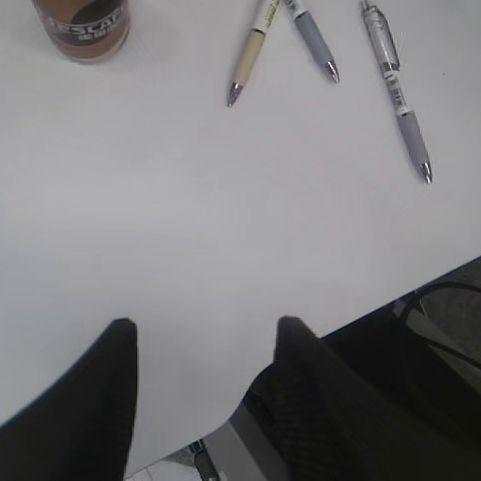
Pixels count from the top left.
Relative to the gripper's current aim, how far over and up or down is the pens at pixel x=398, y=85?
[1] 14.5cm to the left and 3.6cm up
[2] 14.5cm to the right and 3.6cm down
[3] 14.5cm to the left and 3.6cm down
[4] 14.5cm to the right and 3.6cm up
[4]
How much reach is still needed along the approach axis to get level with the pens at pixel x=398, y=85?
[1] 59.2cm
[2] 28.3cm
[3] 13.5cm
[2]
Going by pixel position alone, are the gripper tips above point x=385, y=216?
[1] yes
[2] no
[2]
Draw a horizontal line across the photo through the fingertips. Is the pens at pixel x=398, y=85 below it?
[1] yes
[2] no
[2]
